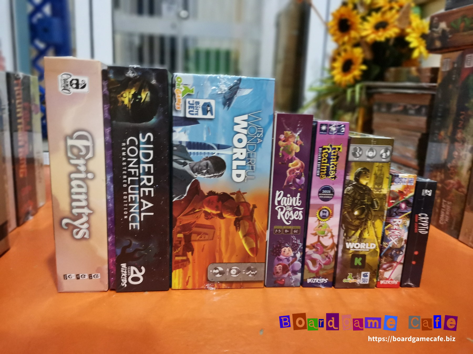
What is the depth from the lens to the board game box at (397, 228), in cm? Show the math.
Edge pixels: (403, 173), (389, 287)
True span parallel to the image plane ≈ 18.4 cm
Apparent span = √((403 - 389)² + (287 - 173)²) = 115 px
Focal length ≈ 360 px
Distance = focal length · true span / apparent span = 360 · 18.4 / 115 = 57.6 cm
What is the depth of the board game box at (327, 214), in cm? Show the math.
Edge pixels: (332, 121), (319, 286)
True span parallel to the image plane ≈ 27.6 cm
Apparent span = √((332 - 319)² + (286 - 121)²) = 166 px
Distance = focal length · true span / apparent span = 360 · 27.6 / 166 = 59.9 cm
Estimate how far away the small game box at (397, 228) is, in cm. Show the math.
Edge pixels: (403, 173), (389, 287)
True span parallel to the image plane ≈ 18.4 cm
Apparent span = √((403 - 389)² + (287 - 173)²) = 115 px
Distance = focal length · true span / apparent span = 360 · 18.4 / 115 = 57.6 cm
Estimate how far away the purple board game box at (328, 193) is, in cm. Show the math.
Edge pixels: (332, 121), (319, 286)
True span parallel to the image plane ≈ 27.7 cm
Apparent span = √((332 - 319)² + (286 - 121)²) = 166 px
Distance = focal length · true span / apparent span = 360 · 27.7 / 166 = 60.1 cm
